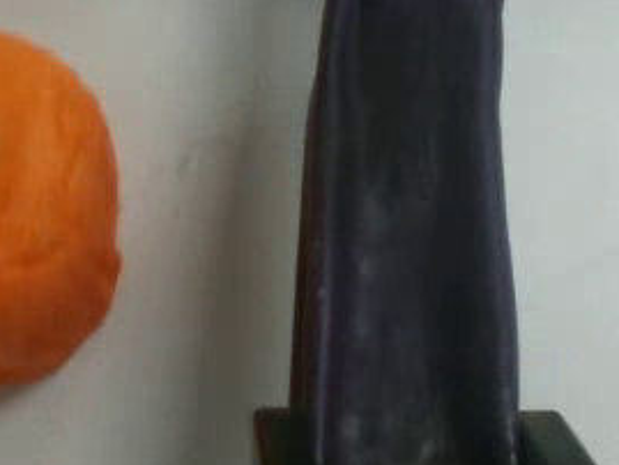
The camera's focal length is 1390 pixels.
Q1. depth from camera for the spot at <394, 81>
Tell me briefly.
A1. It's roughly 198 millimetres from the lens.

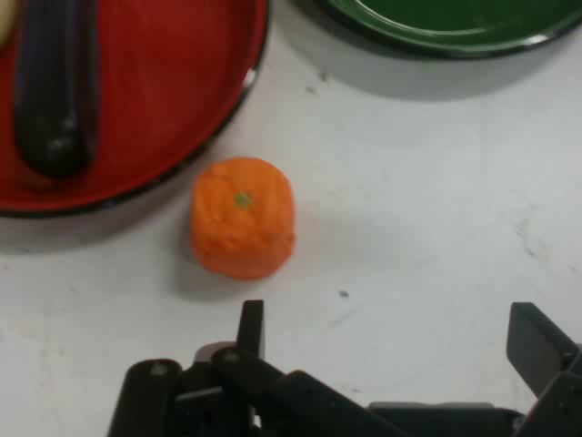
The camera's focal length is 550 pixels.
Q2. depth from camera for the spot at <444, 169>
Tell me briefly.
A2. It's roughly 317 millimetres from the lens.

